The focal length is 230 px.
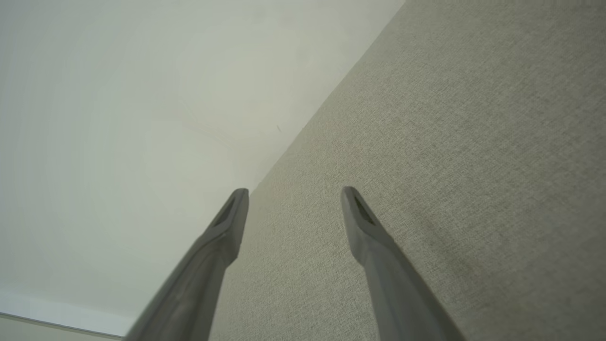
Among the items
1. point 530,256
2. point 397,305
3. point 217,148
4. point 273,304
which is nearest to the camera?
point 397,305

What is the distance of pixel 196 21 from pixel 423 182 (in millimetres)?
536

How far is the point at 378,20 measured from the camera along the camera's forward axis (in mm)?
479

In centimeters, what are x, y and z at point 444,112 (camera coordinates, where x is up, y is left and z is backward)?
(6.1, -11.0, -18.2)

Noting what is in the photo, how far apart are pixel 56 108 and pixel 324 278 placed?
0.74 meters

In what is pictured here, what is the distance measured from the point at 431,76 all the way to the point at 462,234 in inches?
5.88

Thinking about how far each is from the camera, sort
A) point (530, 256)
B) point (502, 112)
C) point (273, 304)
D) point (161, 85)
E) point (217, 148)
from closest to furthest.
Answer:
1. point (530, 256)
2. point (502, 112)
3. point (273, 304)
4. point (161, 85)
5. point (217, 148)

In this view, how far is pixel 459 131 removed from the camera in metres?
0.16

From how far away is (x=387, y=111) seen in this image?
0.775 feet

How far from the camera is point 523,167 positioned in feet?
0.41

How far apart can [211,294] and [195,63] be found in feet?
1.85

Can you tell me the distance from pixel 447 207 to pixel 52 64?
2.529 ft

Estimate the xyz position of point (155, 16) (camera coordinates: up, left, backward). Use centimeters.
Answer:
(34.4, 29.7, -44.3)

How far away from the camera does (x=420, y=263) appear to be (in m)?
0.15

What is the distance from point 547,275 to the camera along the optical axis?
0.335 feet

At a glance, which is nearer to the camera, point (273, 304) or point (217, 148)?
point (273, 304)

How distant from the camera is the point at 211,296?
7.5 cm

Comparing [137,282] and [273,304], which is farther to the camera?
[137,282]

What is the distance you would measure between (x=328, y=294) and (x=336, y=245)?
4.3 cm

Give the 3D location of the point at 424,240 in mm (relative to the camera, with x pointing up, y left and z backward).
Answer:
(-34, -80, -154)

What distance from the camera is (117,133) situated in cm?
56.9

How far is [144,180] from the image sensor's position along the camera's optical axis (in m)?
0.65

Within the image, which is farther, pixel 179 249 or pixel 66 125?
pixel 179 249
